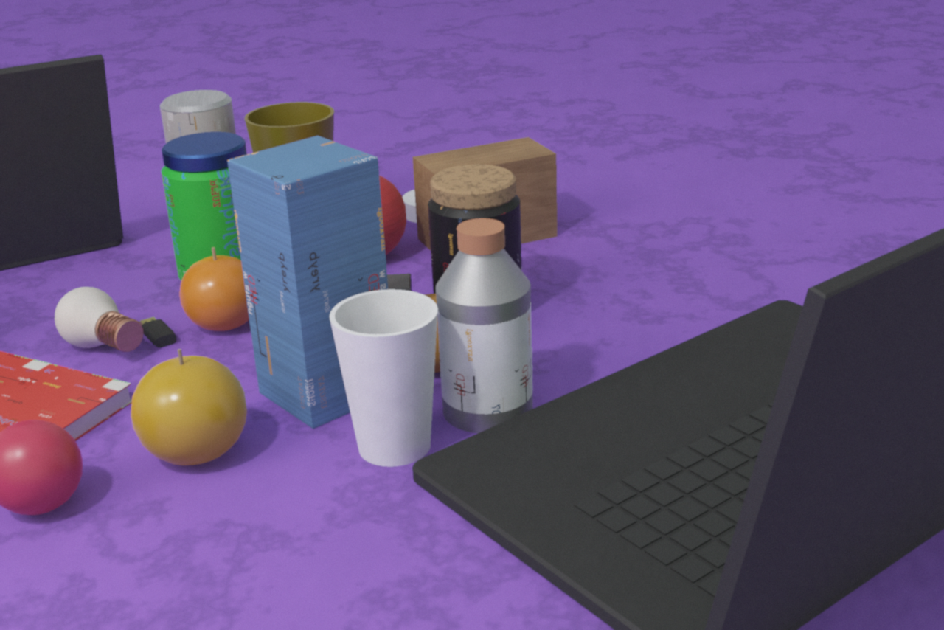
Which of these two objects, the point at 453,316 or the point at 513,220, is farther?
the point at 513,220

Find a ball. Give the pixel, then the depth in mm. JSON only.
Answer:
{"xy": [37, 467], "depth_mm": 682}

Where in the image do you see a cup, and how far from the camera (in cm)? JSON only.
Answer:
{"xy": [388, 372], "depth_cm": 70.5}

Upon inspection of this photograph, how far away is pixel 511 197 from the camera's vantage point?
88.1cm

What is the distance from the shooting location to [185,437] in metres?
0.719

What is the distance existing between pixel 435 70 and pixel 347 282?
3.088 ft

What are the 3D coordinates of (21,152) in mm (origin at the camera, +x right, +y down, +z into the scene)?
(-379, -137, 988)

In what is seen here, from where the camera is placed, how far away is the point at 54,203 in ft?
3.402

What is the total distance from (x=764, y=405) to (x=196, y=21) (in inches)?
60.48

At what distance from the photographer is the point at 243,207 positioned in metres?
0.764

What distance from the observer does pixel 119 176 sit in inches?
50.60

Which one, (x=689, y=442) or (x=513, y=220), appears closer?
(x=689, y=442)

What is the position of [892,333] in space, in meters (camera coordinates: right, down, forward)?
(0.170, 0.008, 0.477)

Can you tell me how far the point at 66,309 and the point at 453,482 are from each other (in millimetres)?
363

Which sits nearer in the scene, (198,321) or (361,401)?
(361,401)

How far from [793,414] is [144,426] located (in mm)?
422

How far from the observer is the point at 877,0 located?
6.413 feet

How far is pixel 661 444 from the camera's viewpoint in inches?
28.80

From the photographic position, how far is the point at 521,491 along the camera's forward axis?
0.692 meters
